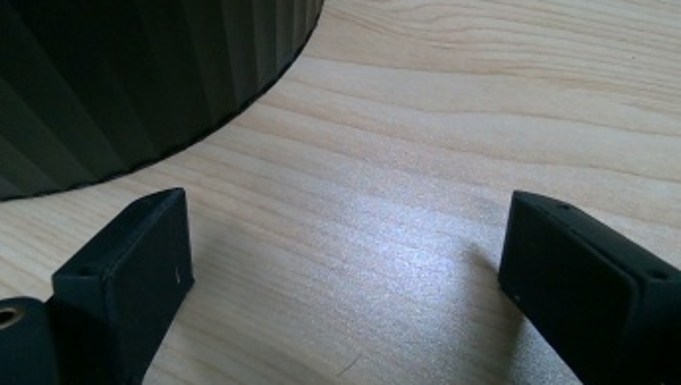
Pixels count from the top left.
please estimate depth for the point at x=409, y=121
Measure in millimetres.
Looks like 125 mm.
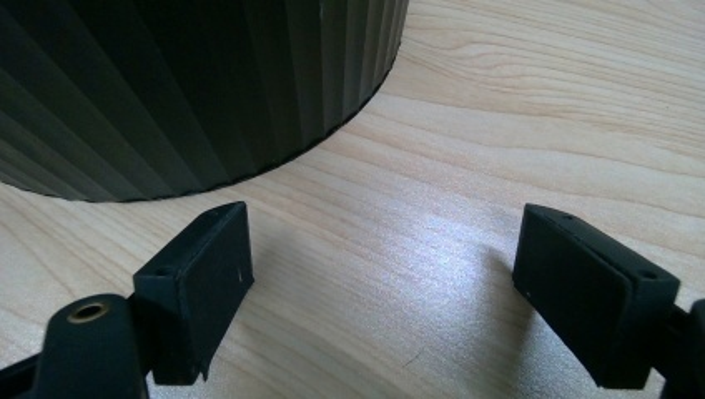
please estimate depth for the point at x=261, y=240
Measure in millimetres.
Looks like 106 mm.
